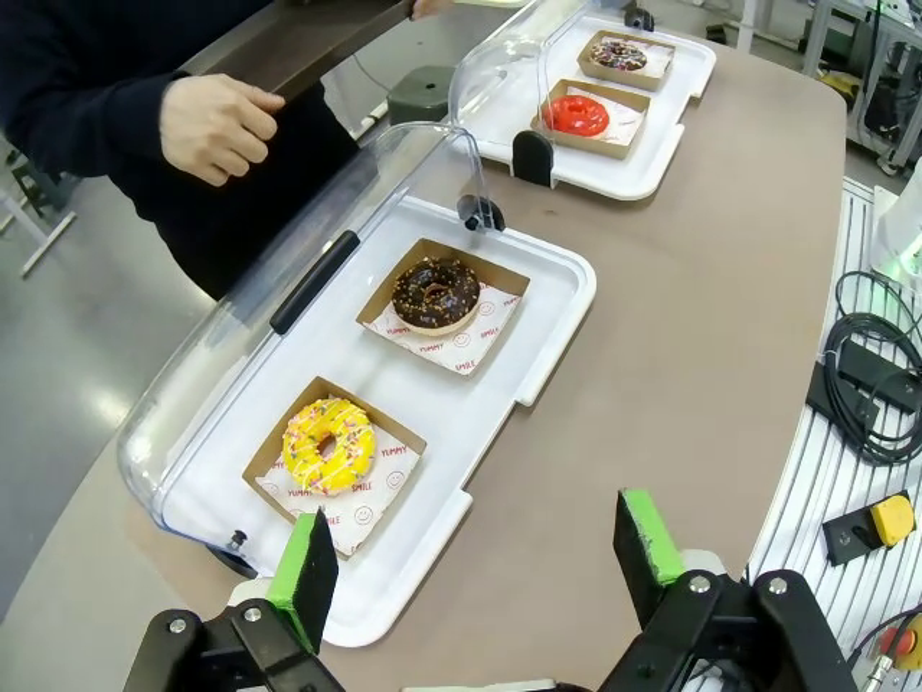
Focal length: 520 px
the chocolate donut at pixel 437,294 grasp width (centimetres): 9.0
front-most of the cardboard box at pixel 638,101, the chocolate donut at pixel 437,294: chocolate donut
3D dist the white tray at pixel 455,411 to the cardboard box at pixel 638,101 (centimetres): 53.4
